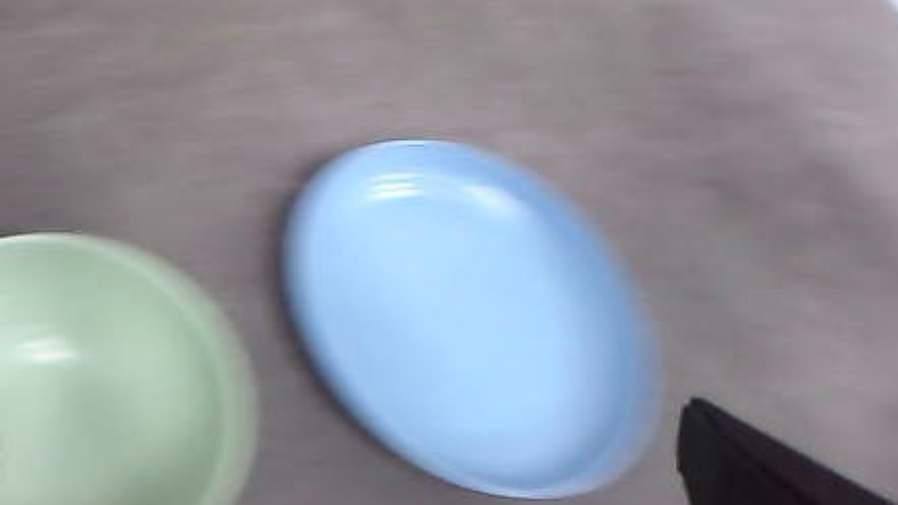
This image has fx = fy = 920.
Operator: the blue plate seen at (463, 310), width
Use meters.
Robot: 0.211 m
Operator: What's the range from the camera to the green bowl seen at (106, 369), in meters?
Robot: 0.396 m
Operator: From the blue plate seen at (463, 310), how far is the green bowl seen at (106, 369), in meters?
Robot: 0.193 m
